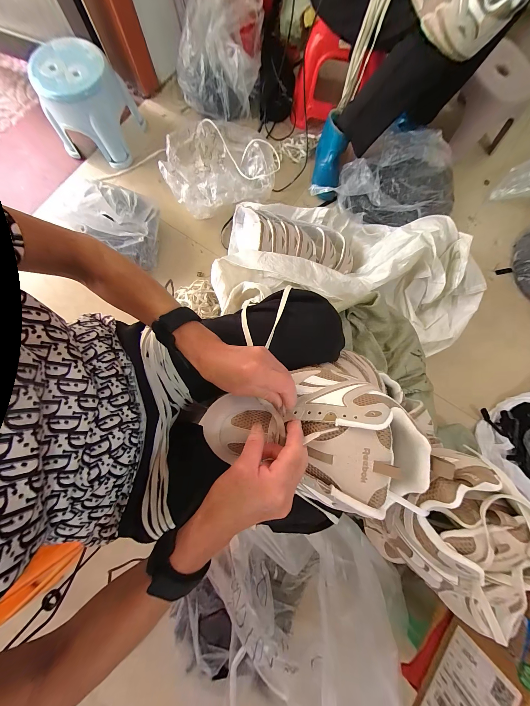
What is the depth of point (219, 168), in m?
0.774
